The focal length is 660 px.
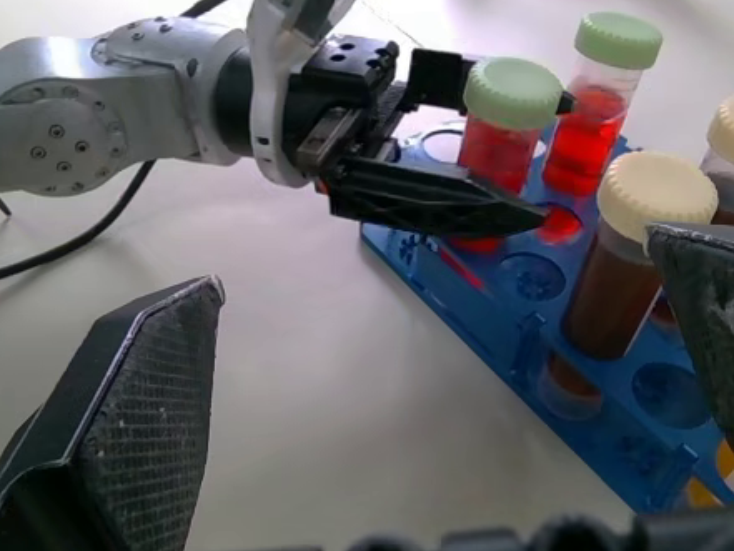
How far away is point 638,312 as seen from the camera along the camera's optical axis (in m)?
0.21

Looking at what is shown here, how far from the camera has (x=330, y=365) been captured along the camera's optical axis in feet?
0.93

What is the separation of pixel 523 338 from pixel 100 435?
7.94 inches

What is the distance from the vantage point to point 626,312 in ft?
0.68

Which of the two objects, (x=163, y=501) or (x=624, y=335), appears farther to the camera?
(x=624, y=335)

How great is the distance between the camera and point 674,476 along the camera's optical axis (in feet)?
0.70

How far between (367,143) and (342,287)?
0.272 feet

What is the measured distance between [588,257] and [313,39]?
0.12 meters

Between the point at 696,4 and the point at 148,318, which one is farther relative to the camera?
the point at 696,4

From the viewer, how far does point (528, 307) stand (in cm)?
24.4

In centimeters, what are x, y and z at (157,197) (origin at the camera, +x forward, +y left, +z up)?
(34.6, 11.0, 4.1)

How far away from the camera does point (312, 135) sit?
24.2 centimetres

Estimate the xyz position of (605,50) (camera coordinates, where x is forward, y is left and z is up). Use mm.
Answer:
(242, -90, 85)

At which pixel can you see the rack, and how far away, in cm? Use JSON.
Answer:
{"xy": [638, 461], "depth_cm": 22.5}

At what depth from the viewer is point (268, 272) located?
1.042ft

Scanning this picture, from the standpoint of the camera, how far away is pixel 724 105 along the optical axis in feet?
0.70

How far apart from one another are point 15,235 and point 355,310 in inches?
6.70

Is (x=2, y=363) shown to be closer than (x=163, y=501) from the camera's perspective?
No
